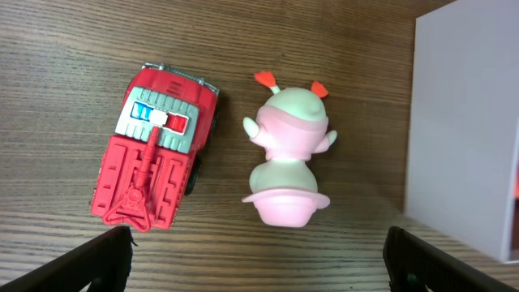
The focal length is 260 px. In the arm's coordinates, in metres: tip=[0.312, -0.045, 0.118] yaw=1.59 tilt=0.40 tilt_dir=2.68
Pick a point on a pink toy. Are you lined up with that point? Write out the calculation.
Pink toy: pixel (287, 130)
Where the gripper would land: (228, 170)
Offset right in the picture ≈ 0.039 m
Offset up in the picture ≈ 0.036 m
Picture right, in the arm's axes = (cos(yaw), sin(yaw)) = (cos(1.59), sin(1.59)) = (-0.019, 1.000)
Picture up, in the arm's axes = (-sin(yaw), cos(yaw)) = (-1.000, -0.019)
Move = offset right × picture right + offset up × picture up = 0.039 × (-0.019, 1.000) + 0.036 × (-1.000, -0.019) = (-0.037, 0.038) m
Goal = tip + move = (0.312, -0.045) + (-0.037, 0.038) = (0.275, -0.007) m
Length of the move = √((-0.037)² + 0.038²) = 0.053 m
Lined up (within 0.02 m)? 0.053 ≥ 0.02, so no
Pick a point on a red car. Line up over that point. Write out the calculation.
Red car: pixel (165, 128)
Where the gripper would land: (228, 170)
Offset right in the picture ≈ -0.039 m
Offset up in the picture ≈ 0.038 m
Picture right, in the arm's axes = (cos(yaw), sin(yaw)) = (cos(1.59), sin(1.59)) = (-0.019, 1.000)
Picture up, in the arm's axes = (-sin(yaw), cos(yaw)) = (-1.000, -0.019)
Move = offset right × picture right + offset up × picture up = -0.039 × (-0.019, 1.000) + 0.038 × (-1.000, -0.019) = (-0.037, -0.040) m
Goal = tip + move = (0.312, -0.045) + (-0.037, -0.040) = (0.275, -0.085) m
Length of the move = √((-0.037)² + (-0.040)²) = 0.054 m
Lined up to begin with (within 0.02 m)? 0.054 ≥ 0.02, so no
